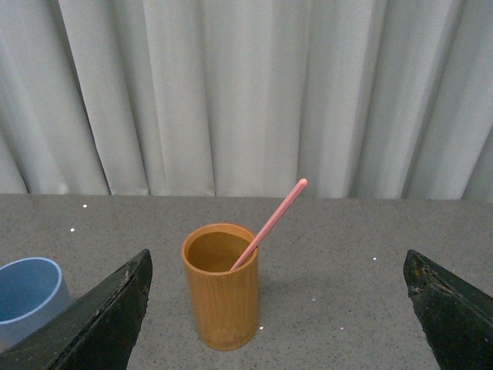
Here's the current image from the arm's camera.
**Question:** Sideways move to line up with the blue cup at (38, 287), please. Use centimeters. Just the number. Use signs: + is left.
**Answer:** +25.4

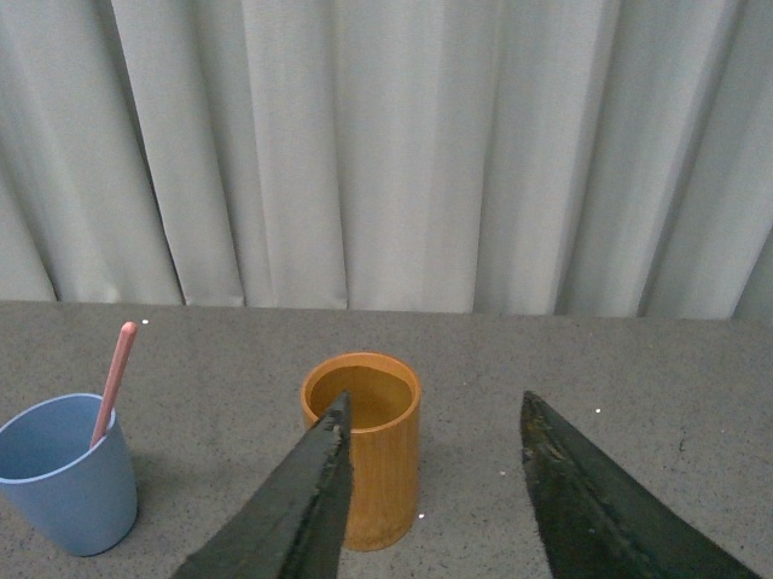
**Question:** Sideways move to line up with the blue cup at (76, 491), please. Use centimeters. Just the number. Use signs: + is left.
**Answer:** +21.0

